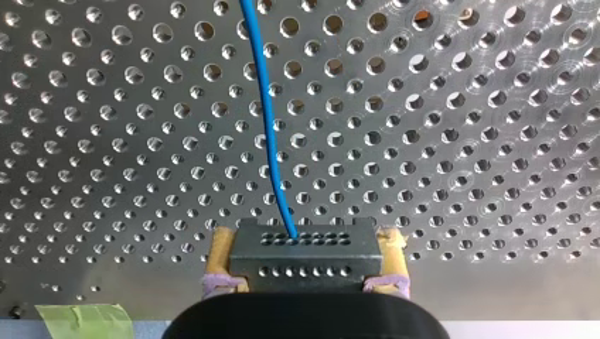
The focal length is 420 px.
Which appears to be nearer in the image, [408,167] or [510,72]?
[510,72]

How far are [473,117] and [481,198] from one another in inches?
2.10

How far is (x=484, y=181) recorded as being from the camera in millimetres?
241

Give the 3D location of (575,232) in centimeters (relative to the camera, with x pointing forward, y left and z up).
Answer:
(25.8, -16.5, -3.1)

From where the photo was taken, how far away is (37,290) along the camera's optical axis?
31.5 cm

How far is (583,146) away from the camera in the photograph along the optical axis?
227 mm

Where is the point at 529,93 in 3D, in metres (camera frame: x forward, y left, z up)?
(0.209, -0.111, 0.043)

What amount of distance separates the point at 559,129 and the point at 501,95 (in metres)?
0.036

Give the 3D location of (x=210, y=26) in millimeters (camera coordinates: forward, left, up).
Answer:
(202, 43, 74)

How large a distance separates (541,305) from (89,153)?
0.310m

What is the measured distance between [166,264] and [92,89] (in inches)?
5.15

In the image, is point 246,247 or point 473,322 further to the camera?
point 473,322

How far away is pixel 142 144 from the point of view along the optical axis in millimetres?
239

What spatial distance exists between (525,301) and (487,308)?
0.084 ft

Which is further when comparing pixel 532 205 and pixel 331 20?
pixel 532 205

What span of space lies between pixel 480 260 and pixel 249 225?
20.6 cm

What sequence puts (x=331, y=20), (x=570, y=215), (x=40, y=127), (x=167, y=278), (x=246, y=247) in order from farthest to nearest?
1. (x=167, y=278)
2. (x=570, y=215)
3. (x=40, y=127)
4. (x=331, y=20)
5. (x=246, y=247)

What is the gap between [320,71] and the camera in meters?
0.209

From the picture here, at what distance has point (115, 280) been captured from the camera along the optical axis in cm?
30.7

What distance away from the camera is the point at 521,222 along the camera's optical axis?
0.843 ft

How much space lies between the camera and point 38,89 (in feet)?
0.725

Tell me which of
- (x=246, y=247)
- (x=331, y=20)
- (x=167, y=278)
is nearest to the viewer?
(x=246, y=247)

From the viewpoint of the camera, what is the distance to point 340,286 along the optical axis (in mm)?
114
